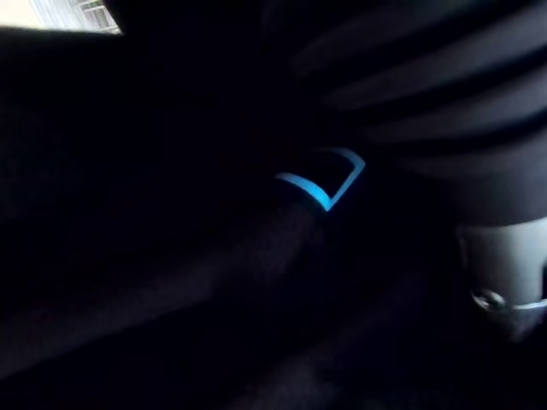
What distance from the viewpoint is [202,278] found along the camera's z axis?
0.064m

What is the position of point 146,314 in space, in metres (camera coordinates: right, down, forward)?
(-0.031, 0.024, 0.061)

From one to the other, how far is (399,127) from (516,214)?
0.139 ft

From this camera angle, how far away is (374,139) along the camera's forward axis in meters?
0.054

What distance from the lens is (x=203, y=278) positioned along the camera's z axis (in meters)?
0.064

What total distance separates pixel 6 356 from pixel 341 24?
89 millimetres

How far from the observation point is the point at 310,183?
77 millimetres

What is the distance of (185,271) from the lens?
0.063 metres

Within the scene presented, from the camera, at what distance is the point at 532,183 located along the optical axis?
58mm

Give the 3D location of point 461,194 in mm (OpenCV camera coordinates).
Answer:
(42, -4, 61)

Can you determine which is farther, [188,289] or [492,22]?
[188,289]

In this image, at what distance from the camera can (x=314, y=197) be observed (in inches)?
2.90

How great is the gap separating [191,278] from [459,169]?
6.7cm

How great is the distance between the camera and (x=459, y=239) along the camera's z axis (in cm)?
6.2

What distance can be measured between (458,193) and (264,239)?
0.157ft

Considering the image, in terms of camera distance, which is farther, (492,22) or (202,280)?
(202,280)

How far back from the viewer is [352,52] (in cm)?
4.5

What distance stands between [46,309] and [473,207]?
100 mm

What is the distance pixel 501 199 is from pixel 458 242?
0.015 m

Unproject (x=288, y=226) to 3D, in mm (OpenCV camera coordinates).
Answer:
(2, 4, 70)
